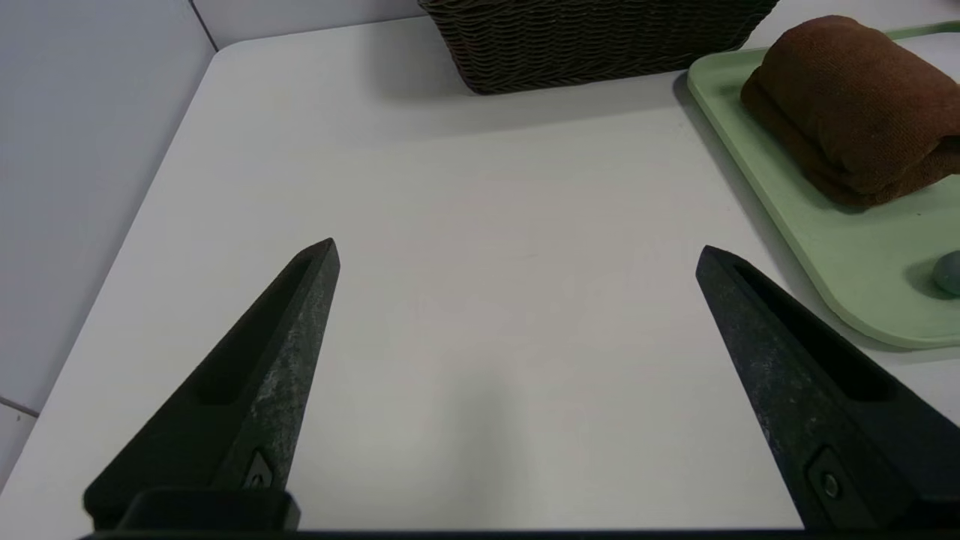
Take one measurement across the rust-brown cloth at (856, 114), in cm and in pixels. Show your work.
Real size ≈ 12.9 cm
Edges: (767, 52), (945, 176)
Size in pixels = √((945 − 767)² + (176 − 52)²) = 217 px
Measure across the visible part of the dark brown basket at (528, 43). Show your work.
Real size ≈ 23.2 cm
Edges: (448, 46), (739, 46)
Size in pixels = 739 − 448 = 291 px
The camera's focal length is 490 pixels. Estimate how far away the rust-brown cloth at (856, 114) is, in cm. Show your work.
Depth = focal length × real size / size in pixels = 490 × 12.9 / 217 = 29.1 cm
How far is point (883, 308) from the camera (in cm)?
25.0
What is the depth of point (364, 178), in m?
0.354
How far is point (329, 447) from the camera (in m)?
0.237
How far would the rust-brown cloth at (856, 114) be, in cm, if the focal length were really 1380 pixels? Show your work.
Depth = focal length × real size / size in pixels = 1380 × 12.9 / 217 = 82.0 cm
